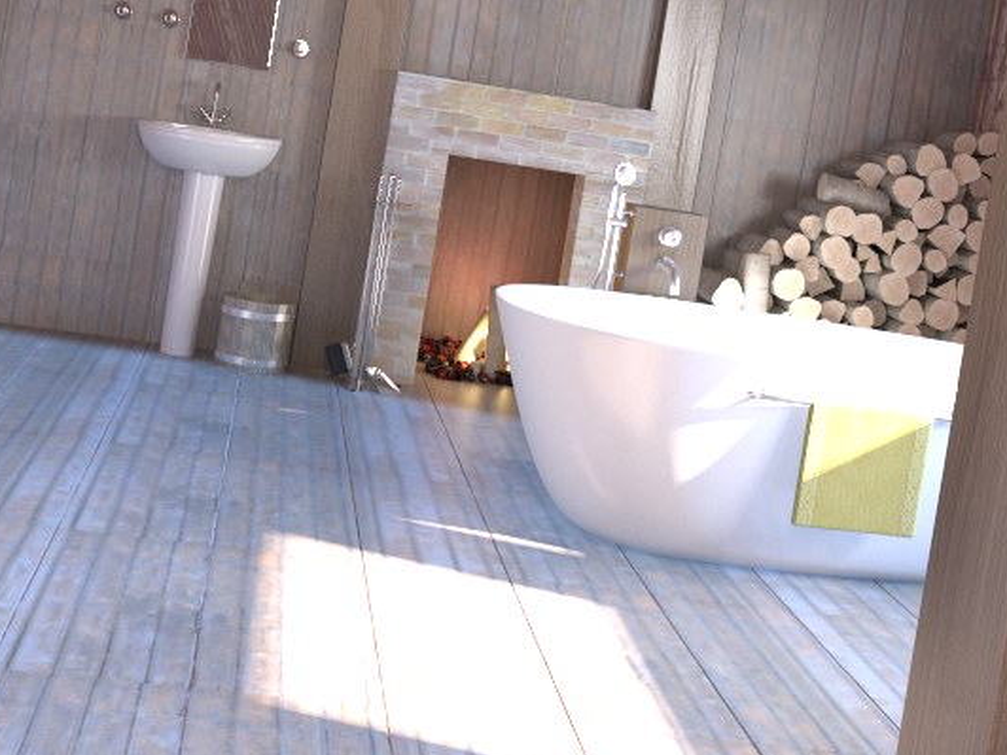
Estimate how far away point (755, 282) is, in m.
6.987
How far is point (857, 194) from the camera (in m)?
7.100
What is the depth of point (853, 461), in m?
4.723
